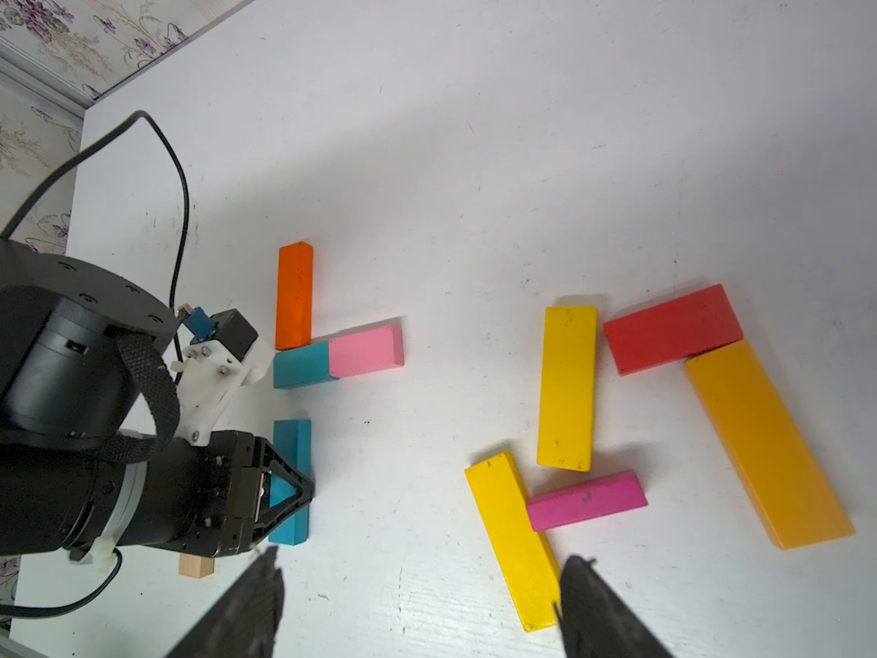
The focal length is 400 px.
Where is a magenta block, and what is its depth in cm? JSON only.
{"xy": [586, 498], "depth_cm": 21.0}
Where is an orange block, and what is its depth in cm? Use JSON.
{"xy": [294, 293], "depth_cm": 34.3}
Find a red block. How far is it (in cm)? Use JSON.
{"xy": [671, 327], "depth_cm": 21.7}
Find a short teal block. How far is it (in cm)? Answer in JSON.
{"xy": [302, 366], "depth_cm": 32.4}
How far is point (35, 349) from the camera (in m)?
0.16
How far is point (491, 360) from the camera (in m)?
0.27
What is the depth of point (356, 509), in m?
0.30
